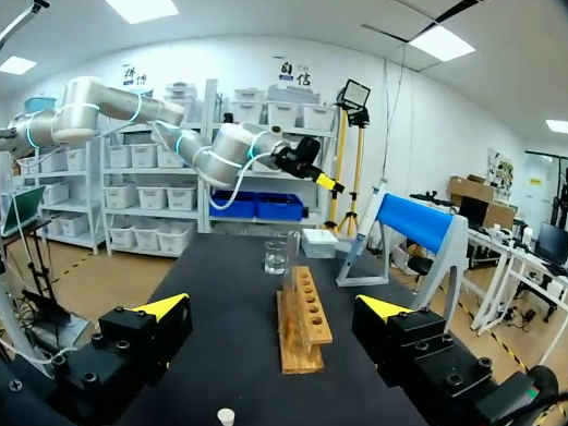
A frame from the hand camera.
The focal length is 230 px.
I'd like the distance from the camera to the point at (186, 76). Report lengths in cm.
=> 217.9 centimetres
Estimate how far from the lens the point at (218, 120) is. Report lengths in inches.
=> 87.9 inches
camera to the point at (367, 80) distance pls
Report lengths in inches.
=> 94.7 inches
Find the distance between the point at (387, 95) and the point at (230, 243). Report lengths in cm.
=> 276.8 centimetres
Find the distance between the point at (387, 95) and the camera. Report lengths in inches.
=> 97.2 inches
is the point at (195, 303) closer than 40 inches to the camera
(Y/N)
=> Y
